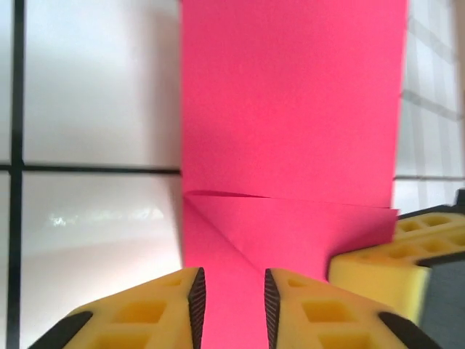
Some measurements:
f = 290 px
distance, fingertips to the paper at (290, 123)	6.9 centimeters
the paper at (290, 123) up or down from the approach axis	up
